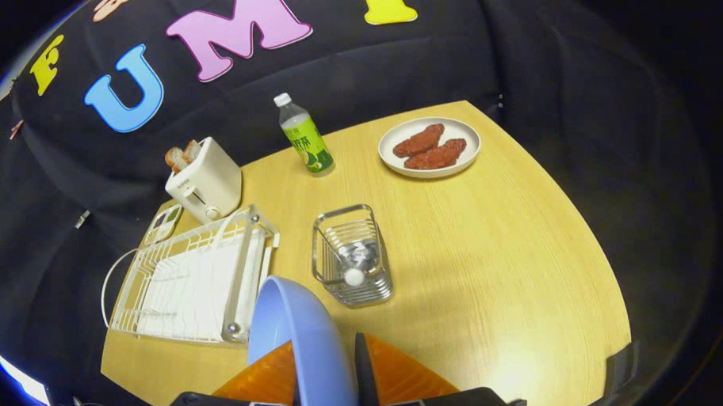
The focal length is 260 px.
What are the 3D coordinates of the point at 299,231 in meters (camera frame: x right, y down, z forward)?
(-0.109, 0.056, 0.442)

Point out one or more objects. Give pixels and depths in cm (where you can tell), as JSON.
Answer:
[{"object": "wire basket", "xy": [353, 257]}, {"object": "blue plate", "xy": [307, 364]}, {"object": "white dish rack", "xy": [192, 285], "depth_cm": 40.1}, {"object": "wooden table", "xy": [497, 270], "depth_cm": 28.4}]

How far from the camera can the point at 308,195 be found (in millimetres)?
513

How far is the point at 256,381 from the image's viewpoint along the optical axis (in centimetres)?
7.4

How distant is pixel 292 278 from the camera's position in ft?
1.216

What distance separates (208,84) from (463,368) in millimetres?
865

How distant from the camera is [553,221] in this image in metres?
0.301

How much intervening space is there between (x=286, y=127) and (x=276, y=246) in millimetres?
255

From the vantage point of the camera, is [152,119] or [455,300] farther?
[152,119]

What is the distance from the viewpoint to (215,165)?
520 millimetres

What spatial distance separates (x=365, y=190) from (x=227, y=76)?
1.744ft

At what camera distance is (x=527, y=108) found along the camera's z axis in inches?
26.98

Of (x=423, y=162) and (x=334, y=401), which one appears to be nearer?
(x=334, y=401)

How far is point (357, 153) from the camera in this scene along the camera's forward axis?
1.886 ft

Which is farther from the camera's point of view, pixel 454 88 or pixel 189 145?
pixel 454 88

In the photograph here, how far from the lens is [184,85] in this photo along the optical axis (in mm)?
532

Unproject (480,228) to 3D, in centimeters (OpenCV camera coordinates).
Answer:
(16.8, 3.7, 33.9)

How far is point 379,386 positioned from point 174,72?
83.8 cm
